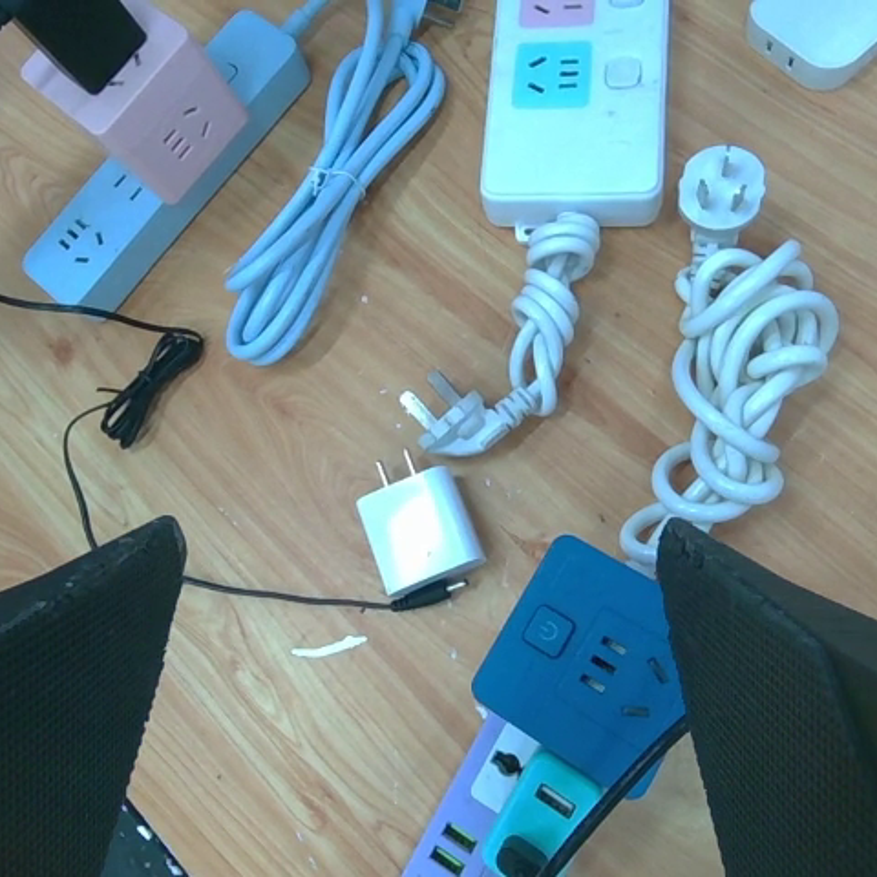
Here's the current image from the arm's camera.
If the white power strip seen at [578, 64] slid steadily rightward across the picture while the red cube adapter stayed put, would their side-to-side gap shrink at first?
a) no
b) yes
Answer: a) no
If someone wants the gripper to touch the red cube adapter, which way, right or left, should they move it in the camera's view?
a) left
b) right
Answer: a) left
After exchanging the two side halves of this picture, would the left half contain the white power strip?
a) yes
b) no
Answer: a) yes
